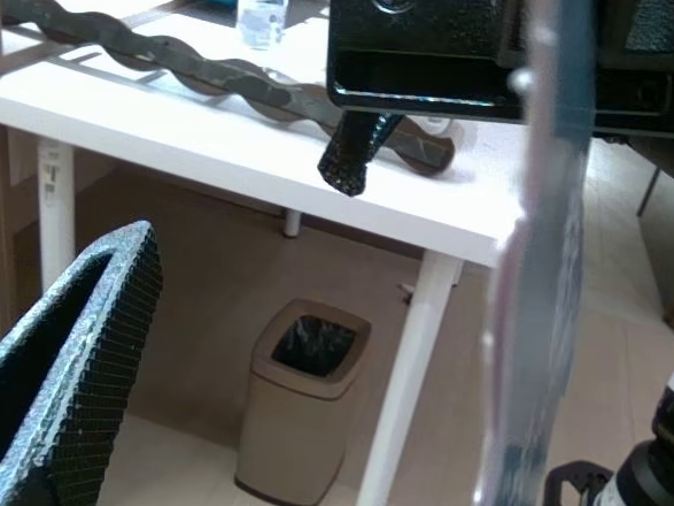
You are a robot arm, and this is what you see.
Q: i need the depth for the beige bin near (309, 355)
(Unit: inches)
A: Depth: 49.6 in.
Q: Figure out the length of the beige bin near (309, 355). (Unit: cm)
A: I'd put the beige bin near (309, 355) at 35.5 cm.
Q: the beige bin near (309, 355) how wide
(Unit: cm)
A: My estimate is 16.7 cm.
